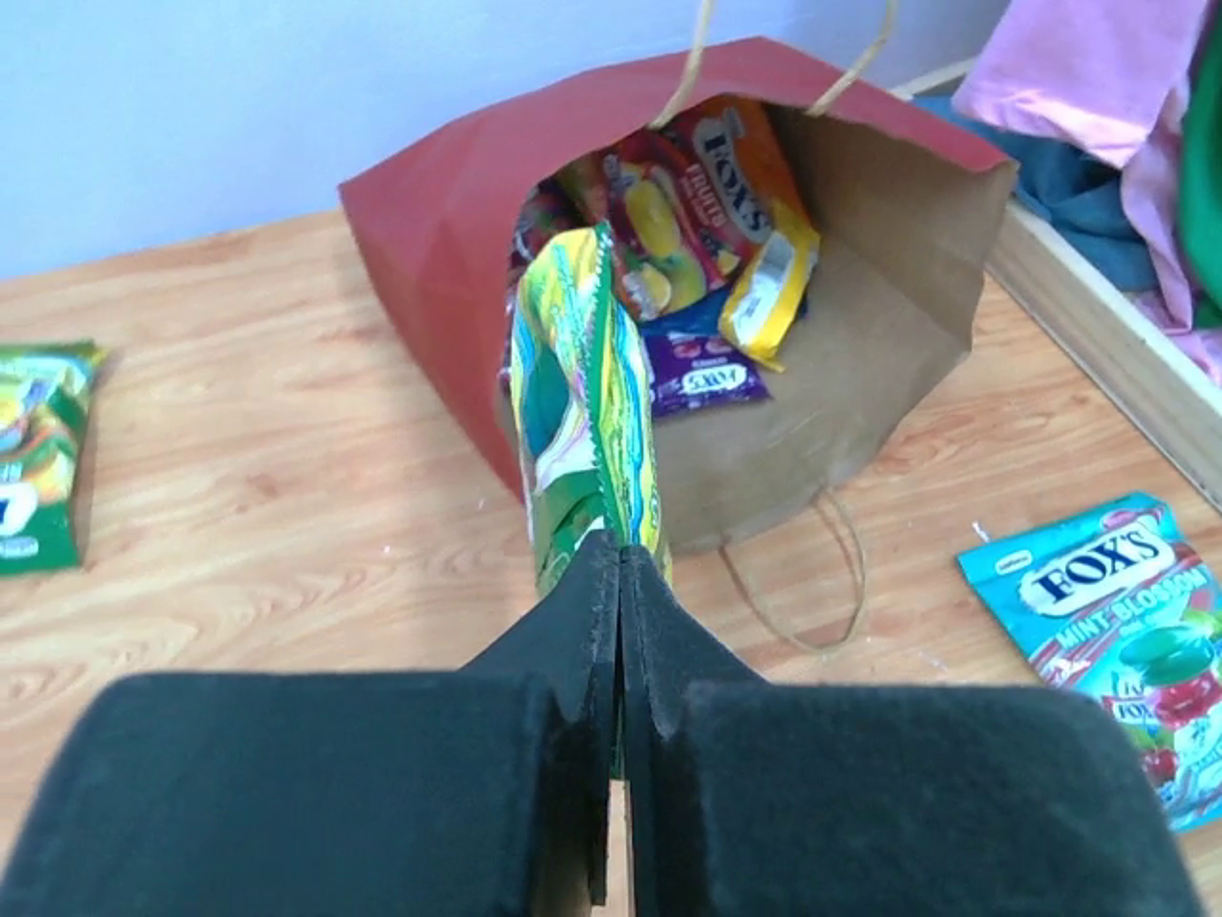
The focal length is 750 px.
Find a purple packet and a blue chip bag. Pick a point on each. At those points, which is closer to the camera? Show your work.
Purple packet: at (697, 373), depth ≈ 50.3 cm
Blue chip bag: at (1110, 602), depth ≈ 42.2 cm
Depths: 42.2 < 50.3
Closer: blue chip bag
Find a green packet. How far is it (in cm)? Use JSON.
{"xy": [44, 377], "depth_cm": 49.8}
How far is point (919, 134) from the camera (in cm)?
34.0
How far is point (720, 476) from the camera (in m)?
0.48
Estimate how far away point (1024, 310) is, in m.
0.55
